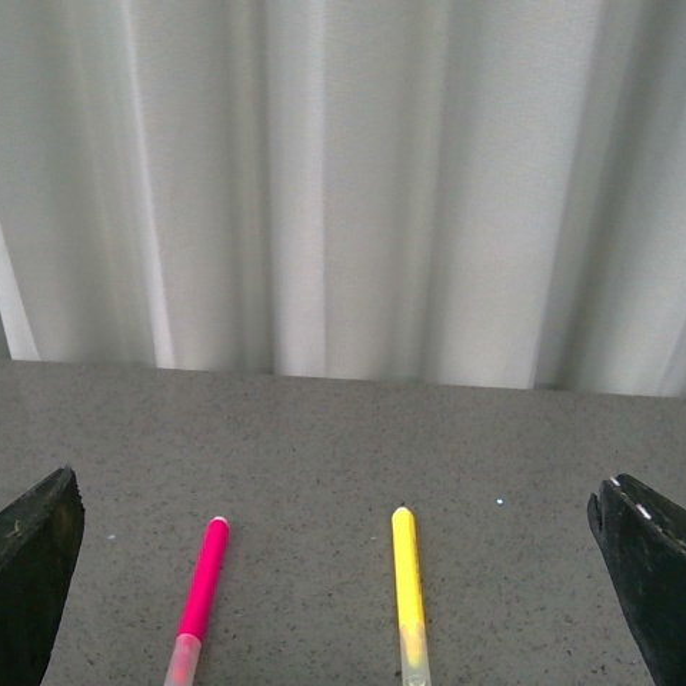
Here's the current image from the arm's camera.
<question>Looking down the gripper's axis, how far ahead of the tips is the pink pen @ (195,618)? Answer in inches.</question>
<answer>7.8 inches</answer>
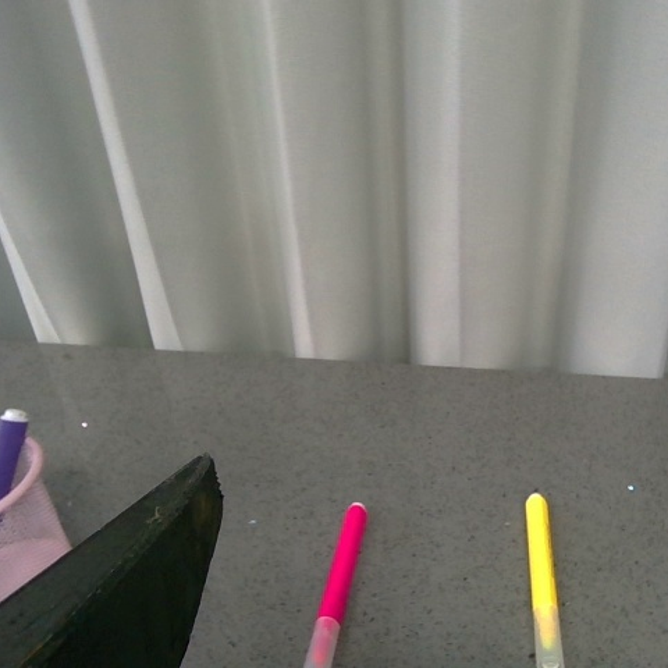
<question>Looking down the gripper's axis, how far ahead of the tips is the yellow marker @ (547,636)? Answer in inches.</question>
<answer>6.9 inches</answer>
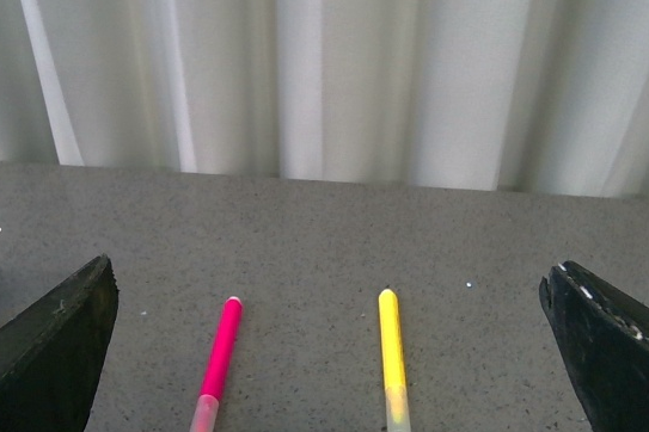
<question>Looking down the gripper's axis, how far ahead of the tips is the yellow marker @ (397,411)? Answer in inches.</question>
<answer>6.9 inches</answer>
